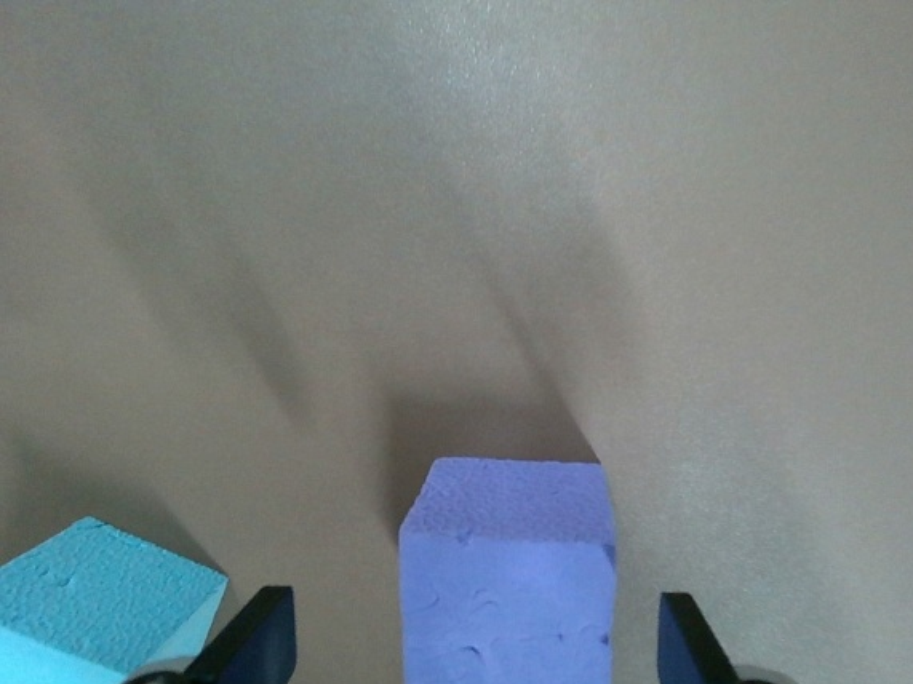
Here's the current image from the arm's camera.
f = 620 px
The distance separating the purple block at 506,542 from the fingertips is 23 millimeters.
